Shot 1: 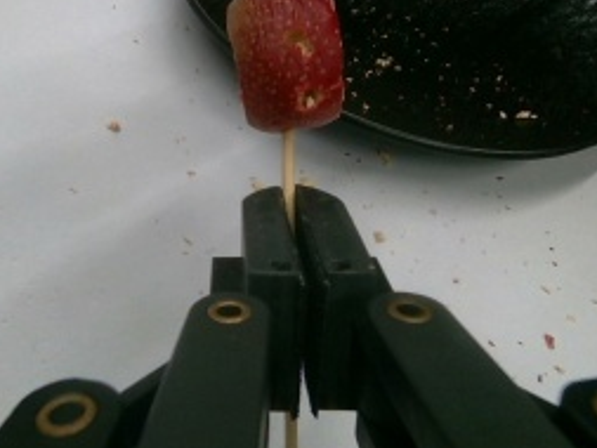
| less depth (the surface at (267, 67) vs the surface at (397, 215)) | surface at (267, 67) |
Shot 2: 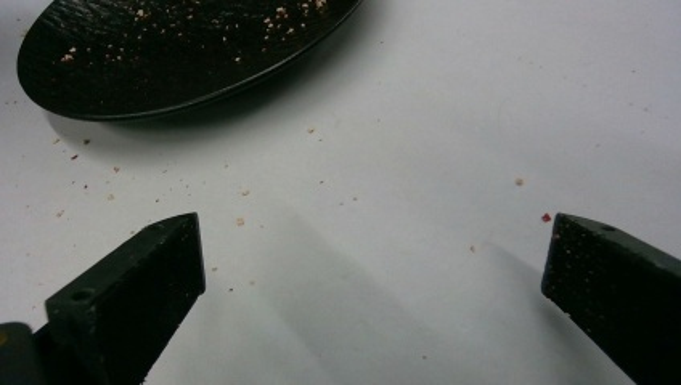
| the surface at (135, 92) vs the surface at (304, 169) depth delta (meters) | 0.024 |
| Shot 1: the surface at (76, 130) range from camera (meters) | 0.164 |
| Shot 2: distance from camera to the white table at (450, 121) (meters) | 0.142 |
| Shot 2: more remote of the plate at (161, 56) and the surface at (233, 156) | plate at (161, 56) |
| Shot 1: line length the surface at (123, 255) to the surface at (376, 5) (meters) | 0.165 |
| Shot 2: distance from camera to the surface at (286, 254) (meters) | 0.123 |
